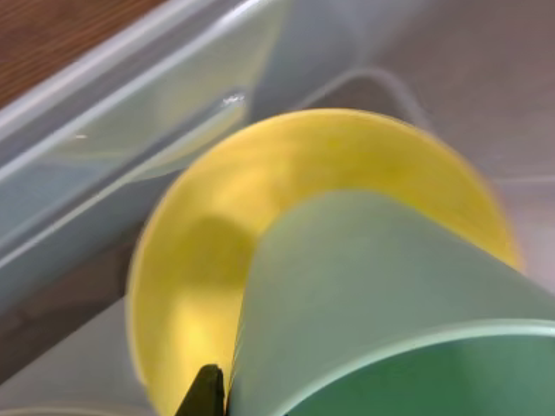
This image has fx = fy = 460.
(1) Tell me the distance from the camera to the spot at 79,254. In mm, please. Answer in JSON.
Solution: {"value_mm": 194}
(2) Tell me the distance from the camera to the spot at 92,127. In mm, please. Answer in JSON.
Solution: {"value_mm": 196}
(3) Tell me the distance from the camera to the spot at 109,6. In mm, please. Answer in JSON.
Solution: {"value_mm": 198}
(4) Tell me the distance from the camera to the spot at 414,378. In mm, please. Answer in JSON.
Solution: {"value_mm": 152}
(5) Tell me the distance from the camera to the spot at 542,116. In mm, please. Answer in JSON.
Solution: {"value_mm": 234}
